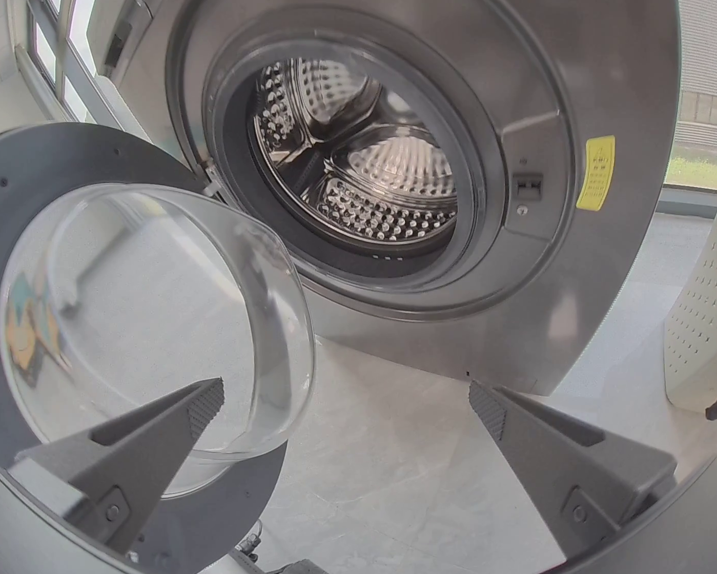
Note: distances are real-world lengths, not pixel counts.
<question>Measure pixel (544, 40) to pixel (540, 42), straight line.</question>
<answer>0.003 metres.</answer>
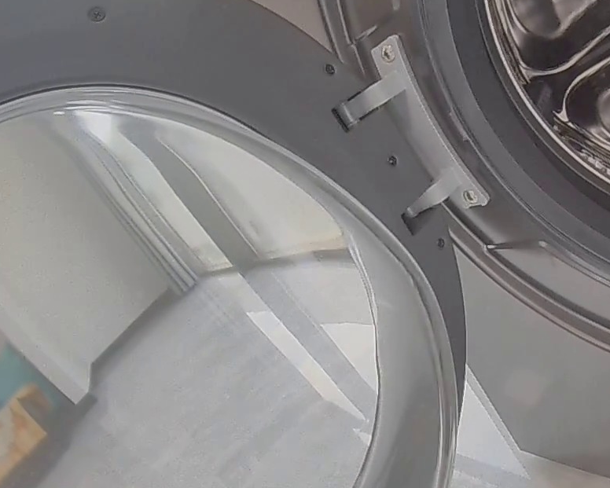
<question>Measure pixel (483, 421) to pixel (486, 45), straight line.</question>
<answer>0.555 metres.</answer>
